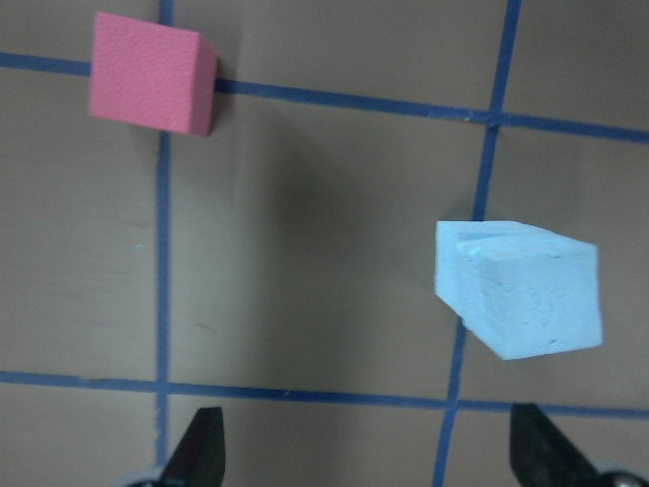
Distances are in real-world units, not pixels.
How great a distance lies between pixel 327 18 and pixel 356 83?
0.049 metres

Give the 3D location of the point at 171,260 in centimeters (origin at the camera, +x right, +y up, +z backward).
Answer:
(-11.8, -1.1, -35.9)

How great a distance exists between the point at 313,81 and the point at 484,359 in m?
0.260

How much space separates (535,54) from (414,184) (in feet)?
0.424

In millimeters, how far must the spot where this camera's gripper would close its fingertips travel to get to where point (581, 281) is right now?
165

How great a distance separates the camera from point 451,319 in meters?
0.382

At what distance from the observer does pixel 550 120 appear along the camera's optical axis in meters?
0.357

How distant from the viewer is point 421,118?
0.350 meters

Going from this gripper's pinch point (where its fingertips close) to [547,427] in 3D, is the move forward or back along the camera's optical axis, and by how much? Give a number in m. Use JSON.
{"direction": "back", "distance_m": 0.034}

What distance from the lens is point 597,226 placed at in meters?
0.375

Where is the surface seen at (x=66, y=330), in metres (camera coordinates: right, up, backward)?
(-0.202, -0.066, -0.364)

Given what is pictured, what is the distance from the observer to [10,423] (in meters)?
0.376

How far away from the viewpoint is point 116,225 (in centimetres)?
35.1

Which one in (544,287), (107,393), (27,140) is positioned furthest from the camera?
(107,393)

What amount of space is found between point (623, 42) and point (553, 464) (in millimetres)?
351

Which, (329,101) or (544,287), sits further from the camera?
(329,101)

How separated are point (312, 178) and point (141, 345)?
18.8cm

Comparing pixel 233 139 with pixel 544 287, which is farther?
pixel 233 139

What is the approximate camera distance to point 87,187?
345 millimetres

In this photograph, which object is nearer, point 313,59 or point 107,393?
point 313,59

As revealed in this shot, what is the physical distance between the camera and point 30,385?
37.0 centimetres

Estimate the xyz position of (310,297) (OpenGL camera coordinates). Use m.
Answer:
(-0.013, -0.041, -0.371)

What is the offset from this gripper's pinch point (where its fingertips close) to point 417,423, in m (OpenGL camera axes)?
(0.064, -0.093, -0.238)

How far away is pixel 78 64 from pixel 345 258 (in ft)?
0.772

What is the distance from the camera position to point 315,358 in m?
0.381

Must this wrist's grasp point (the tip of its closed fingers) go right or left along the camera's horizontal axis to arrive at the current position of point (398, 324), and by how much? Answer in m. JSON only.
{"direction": "right", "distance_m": 0.045}

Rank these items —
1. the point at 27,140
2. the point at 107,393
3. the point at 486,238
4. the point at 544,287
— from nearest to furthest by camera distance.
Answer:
the point at 544,287 < the point at 486,238 < the point at 27,140 < the point at 107,393
